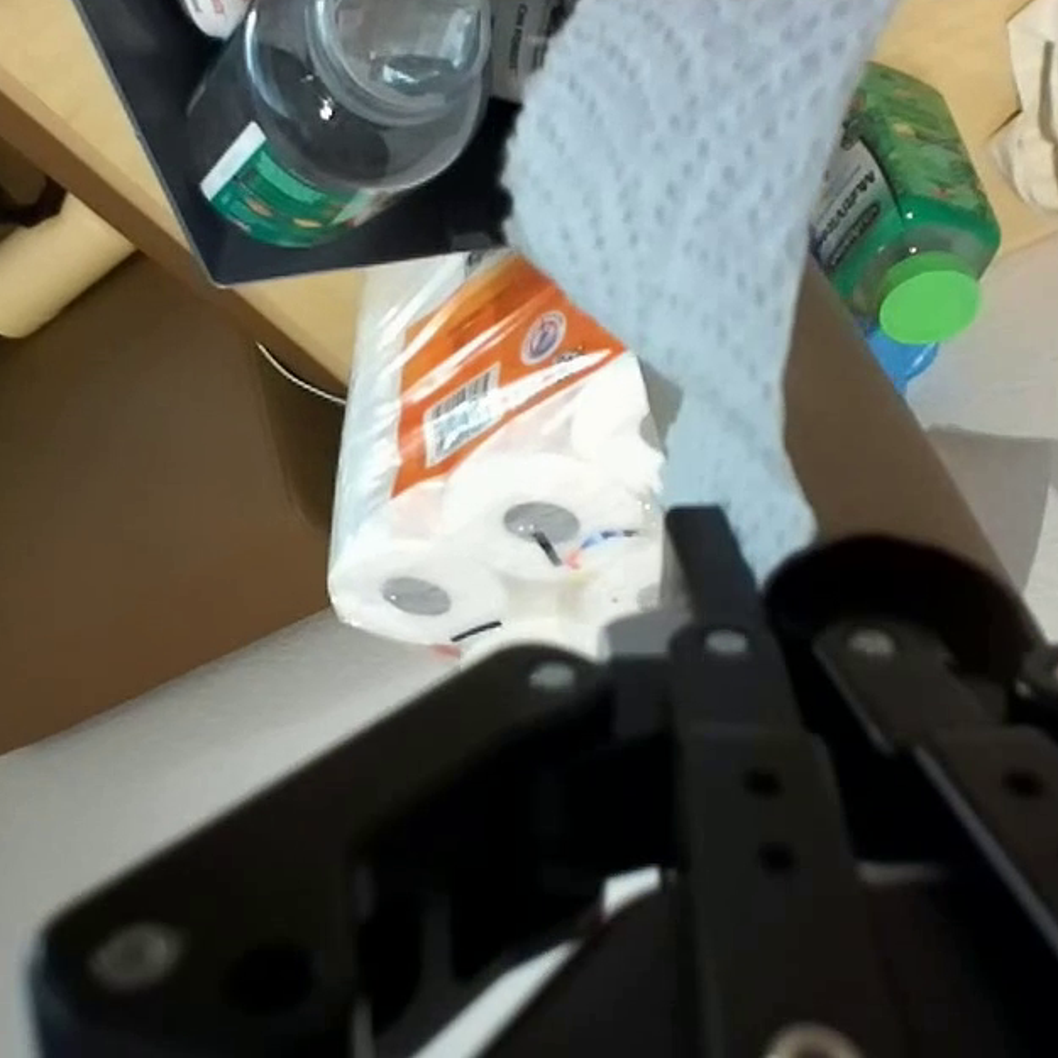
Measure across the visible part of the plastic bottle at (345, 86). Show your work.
Physical span ≈ 8.1 cm
Edges: (244, 24), (458, 155)
Apparent span = sqrt((458 - 244)^2 + (155 - 24)^2) = 251 px
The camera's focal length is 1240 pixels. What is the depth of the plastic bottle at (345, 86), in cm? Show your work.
Depth = focal length * physical span / apparent span = 1240 * 8.1 / 251 = 40.0 cm
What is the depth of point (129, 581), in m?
1.151
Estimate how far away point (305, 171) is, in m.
0.387
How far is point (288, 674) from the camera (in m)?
1.174
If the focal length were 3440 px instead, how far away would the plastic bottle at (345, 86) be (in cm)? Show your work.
Depth = focal length * physical span / apparent span = 3440 * 8.1 / 251 = 111.0 cm
